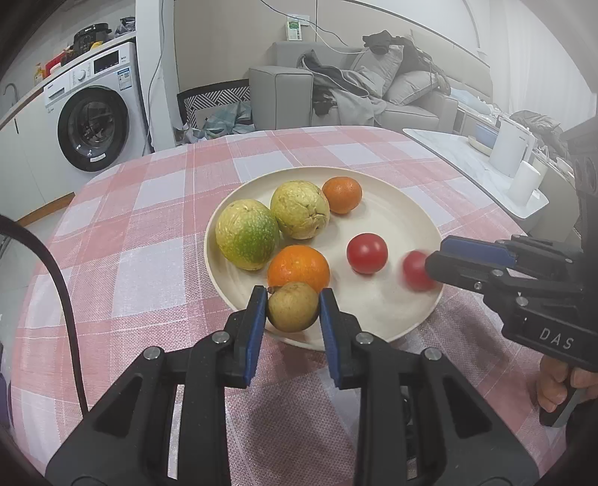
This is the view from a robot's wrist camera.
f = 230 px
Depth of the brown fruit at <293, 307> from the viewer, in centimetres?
10.7 centimeters.
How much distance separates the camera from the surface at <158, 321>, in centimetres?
14.0 centimeters.
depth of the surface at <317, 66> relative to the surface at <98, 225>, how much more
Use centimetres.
83.4 centimeters.
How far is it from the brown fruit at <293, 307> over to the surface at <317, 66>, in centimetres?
137.0 centimeters.
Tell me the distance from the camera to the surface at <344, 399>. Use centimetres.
10.8 centimeters.
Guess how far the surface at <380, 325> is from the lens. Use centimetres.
13.9 centimeters.
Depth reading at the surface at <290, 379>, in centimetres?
11.8 centimeters.
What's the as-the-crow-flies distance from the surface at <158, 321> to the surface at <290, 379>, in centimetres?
10.3 centimeters.
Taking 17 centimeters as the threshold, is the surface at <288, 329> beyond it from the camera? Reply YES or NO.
NO.
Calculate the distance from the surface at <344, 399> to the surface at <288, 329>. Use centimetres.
5.9 centimeters.
